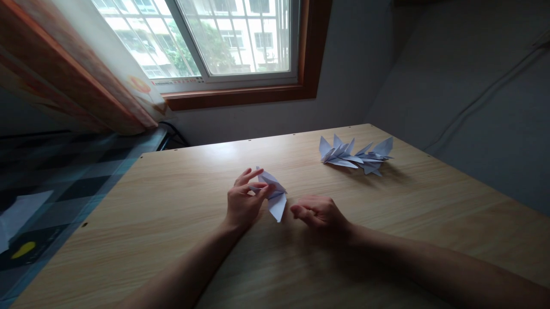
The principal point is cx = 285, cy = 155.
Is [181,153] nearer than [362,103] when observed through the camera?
Yes

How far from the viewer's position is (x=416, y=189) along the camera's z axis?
12.90 inches

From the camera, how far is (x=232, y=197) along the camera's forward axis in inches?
9.69

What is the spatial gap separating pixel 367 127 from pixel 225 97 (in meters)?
0.819

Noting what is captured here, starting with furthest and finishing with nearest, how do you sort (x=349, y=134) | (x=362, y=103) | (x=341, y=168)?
(x=362, y=103), (x=349, y=134), (x=341, y=168)

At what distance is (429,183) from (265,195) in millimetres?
410

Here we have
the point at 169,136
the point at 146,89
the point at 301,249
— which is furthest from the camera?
the point at 169,136

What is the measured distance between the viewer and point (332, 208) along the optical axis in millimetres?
221

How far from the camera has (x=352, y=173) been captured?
0.379 metres

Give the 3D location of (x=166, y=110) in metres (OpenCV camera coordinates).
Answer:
(-0.673, -0.338, 0.779)

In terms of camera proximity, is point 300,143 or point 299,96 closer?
point 300,143

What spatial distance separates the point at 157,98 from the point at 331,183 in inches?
39.30

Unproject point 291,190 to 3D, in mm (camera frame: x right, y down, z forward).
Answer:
(17, 118, 340)

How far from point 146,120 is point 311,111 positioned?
3.195 feet

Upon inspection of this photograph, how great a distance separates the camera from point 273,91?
873 millimetres

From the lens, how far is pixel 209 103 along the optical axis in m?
0.848

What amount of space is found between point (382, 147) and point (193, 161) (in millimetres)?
561

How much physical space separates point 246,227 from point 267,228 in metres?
0.046

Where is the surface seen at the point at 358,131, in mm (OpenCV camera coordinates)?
(309, -132, 573)

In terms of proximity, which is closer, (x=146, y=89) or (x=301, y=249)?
(x=301, y=249)

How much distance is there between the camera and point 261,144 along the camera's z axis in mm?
505

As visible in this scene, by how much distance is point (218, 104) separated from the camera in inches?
34.25

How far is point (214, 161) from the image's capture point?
43.3 cm
